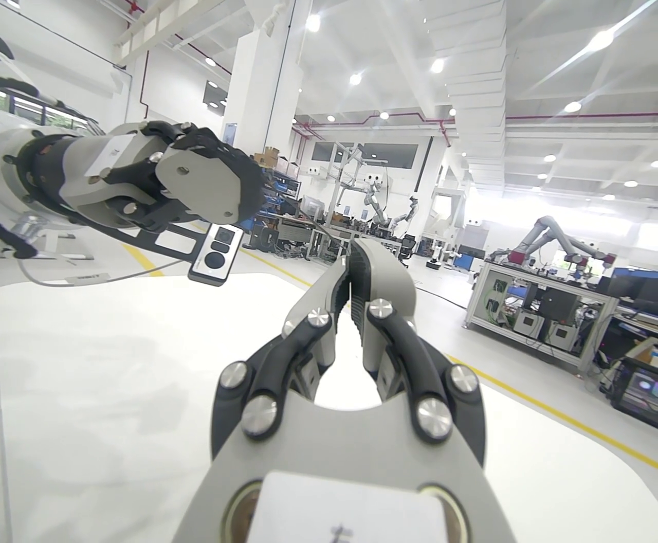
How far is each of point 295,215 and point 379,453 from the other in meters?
4.464

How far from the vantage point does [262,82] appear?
4.148m

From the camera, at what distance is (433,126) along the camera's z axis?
20.785 ft

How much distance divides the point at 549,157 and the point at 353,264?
305.14 inches

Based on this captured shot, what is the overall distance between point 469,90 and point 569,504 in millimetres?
5763

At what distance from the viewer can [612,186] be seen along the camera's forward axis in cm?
555.5

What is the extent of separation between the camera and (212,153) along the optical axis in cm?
13.0

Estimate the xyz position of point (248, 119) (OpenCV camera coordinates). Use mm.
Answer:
(-1809, -2441, 4129)

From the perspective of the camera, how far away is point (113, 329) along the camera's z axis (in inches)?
14.72

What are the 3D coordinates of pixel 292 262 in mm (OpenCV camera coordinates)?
(-943, 141, 3880)

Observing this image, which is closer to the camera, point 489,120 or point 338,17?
point 338,17

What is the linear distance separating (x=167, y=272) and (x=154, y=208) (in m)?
2.551

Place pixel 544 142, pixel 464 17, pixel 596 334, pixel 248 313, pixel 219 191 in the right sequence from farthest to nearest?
pixel 544 142, pixel 464 17, pixel 596 334, pixel 248 313, pixel 219 191

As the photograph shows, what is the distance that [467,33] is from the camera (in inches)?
140.45

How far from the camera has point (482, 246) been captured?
253.31 inches

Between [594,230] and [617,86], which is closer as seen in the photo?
[617,86]

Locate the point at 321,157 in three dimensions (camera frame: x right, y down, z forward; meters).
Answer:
(-0.815, -2.899, 6.865)

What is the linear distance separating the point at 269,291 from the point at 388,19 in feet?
17.293

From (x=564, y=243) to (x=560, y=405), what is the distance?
6.533 ft

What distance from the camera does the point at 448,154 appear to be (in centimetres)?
680.1

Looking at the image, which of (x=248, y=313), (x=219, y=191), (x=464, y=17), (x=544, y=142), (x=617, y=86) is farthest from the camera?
(x=544, y=142)

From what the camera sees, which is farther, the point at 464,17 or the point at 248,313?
the point at 464,17

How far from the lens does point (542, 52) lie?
3.928m
